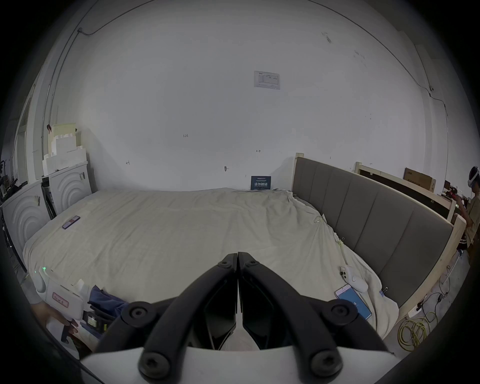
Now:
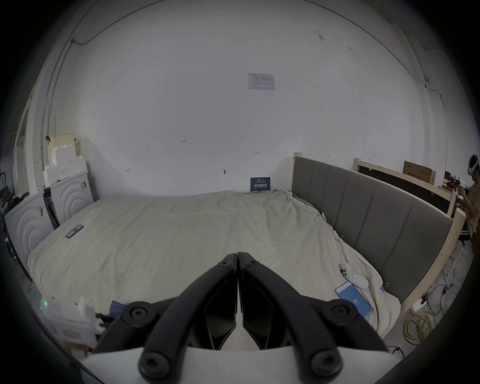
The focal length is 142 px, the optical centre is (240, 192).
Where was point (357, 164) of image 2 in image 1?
[358, 168]
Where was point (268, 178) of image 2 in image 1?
[269, 177]
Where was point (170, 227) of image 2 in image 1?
[168, 222]
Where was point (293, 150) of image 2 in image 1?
[295, 150]
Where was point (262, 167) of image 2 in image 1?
[263, 166]
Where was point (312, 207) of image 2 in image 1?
[312, 208]
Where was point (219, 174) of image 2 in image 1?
[219, 171]
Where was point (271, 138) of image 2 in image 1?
[274, 137]
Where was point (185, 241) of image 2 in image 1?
[182, 237]
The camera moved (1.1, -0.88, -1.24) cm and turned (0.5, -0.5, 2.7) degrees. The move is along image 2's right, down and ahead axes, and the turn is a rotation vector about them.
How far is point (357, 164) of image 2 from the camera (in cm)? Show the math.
Match in image 1: (358, 168)
Lens distortion: too large to triangulate
Depth ≈ 121.6 cm
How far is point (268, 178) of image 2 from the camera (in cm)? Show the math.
Match in image 1: (269, 177)
Lens distortion: small
Corrected for the turn = (269, 177) rotated by (-0.5, 0.5, -2.7) degrees = (270, 177)
Shift in x = 270 - 268 = 2 px, too small to triangulate
Depth ≈ 125.5 cm
